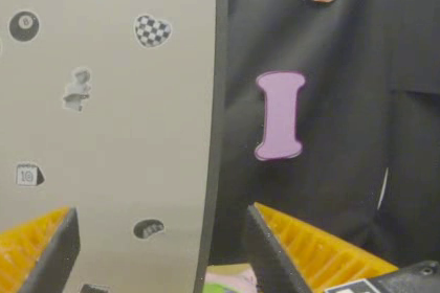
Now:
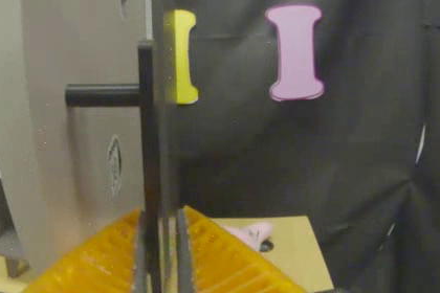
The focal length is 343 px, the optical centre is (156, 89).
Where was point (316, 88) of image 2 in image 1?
[296, 148]
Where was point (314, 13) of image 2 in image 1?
[299, 79]
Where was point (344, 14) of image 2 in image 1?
[323, 80]
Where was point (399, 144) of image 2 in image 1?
[363, 194]
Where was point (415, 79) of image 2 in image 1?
[380, 136]
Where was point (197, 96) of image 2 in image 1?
hidden
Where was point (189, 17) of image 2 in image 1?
hidden
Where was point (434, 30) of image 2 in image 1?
[400, 94]
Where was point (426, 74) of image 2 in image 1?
[390, 132]
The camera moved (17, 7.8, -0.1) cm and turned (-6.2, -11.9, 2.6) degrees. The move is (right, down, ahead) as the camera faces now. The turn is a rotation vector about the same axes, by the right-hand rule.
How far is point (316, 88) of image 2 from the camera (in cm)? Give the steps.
Same point in image 1: (296, 148)
Lens distortion: too large to triangulate
Depth by eye ≈ 87.5 cm
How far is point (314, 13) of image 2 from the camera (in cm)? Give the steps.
Same point in image 1: (299, 79)
Lens distortion: too large to triangulate
Depth by eye ≈ 84.0 cm
